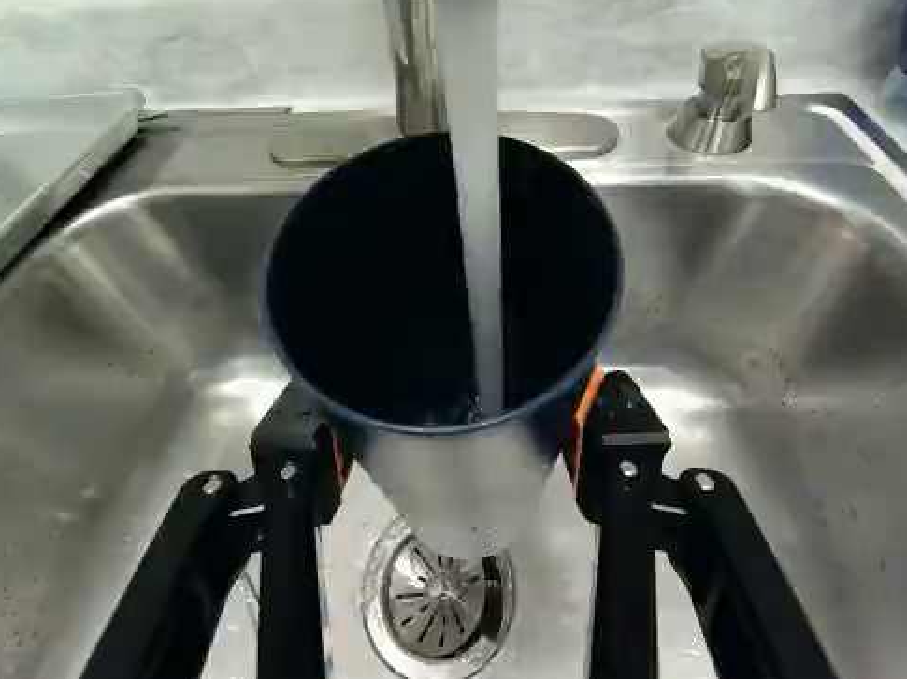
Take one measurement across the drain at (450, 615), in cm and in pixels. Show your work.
Actual size ≈ 11.1 cm
Opposite edges: (364, 586), (505, 634)
Apparent size = √((505 - 364)² + (634 - 586)²) = 149 px
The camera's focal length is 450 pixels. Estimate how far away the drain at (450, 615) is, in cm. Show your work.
Distance from the camera = focal length × actual size / apparent size = 450 × 11.1 / 149 = 33.5 cm
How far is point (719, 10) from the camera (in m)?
0.334
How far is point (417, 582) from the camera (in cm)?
34.6
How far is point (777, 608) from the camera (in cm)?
8.9
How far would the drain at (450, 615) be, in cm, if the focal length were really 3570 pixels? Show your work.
Distance from the camera = focal length × actual size / apparent size = 3570 × 11.1 / 149 = 266.0 cm
